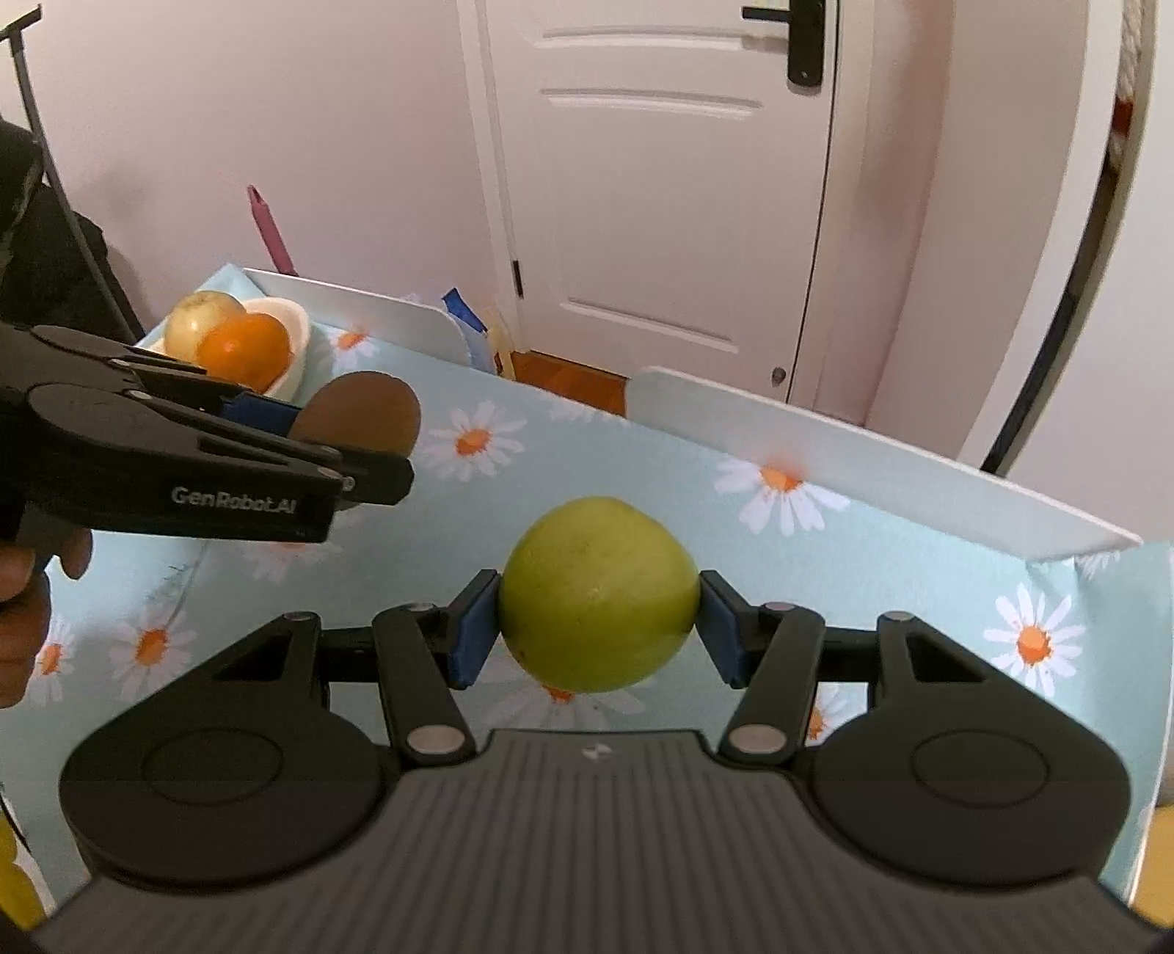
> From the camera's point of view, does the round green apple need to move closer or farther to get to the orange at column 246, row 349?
farther
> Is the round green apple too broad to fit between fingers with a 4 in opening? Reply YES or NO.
NO
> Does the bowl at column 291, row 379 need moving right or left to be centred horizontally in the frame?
right
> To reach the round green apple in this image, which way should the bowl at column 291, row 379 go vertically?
down
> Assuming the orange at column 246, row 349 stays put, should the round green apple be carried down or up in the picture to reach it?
up
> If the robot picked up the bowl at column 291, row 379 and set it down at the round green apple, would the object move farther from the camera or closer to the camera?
closer
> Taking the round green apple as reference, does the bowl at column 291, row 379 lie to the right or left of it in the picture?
left
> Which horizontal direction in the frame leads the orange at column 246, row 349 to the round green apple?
right
